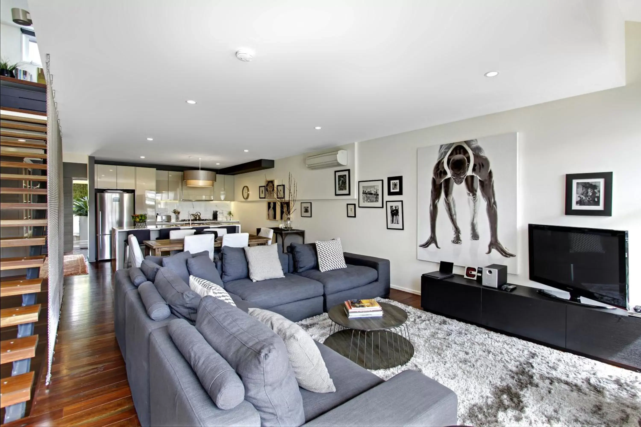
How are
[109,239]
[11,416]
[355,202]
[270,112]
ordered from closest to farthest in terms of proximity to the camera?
[11,416] < [270,112] < [355,202] < [109,239]

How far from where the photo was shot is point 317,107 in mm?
3629

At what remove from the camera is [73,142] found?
553 cm

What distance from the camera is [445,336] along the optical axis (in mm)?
3168

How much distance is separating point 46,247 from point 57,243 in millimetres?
1355

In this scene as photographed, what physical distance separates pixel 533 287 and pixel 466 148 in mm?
1818

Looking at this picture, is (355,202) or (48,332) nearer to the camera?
(48,332)

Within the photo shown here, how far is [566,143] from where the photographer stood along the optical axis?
10.8 feet

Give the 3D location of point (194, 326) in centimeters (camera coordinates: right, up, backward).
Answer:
(-67, -60, -169)

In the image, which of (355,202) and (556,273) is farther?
(355,202)

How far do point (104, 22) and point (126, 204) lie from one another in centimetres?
669

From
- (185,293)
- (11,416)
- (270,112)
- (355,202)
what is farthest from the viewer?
(355,202)

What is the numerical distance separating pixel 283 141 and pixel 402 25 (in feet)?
12.4

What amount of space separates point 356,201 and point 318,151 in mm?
1388

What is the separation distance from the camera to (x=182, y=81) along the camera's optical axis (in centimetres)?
285

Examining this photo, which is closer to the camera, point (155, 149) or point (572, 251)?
point (572, 251)

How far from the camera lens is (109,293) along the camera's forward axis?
4.70m

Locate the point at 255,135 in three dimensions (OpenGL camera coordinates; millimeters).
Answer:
(-1047, 1249, -5059)

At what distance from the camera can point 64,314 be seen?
12.5 ft

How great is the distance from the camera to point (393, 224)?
5.02 metres

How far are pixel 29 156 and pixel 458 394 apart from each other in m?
2.98

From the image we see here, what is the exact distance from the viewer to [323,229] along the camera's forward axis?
6441 millimetres

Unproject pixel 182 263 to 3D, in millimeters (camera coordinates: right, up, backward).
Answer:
(-1437, -520, -3297)
